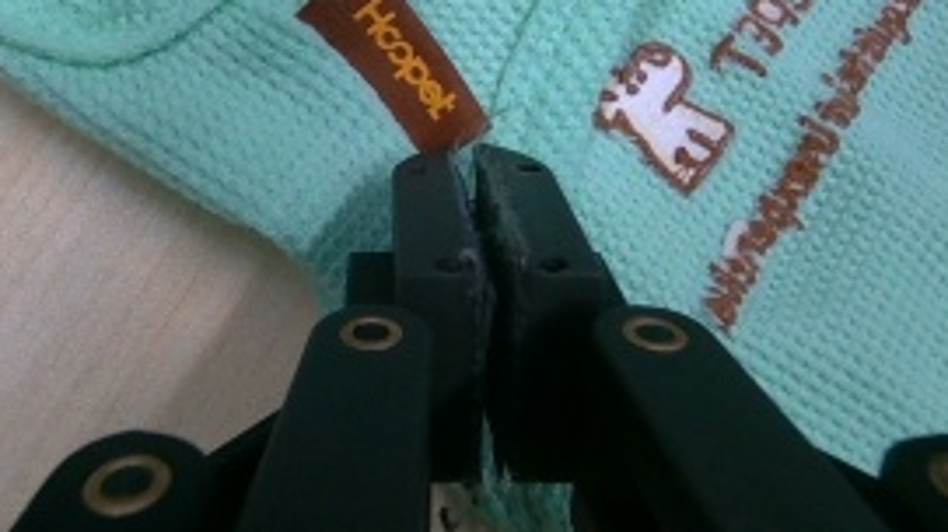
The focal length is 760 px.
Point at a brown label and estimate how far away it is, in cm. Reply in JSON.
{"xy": [358, 15], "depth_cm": 9.8}
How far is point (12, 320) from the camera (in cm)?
10.1
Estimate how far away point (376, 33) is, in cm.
9.8
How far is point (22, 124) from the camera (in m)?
0.102
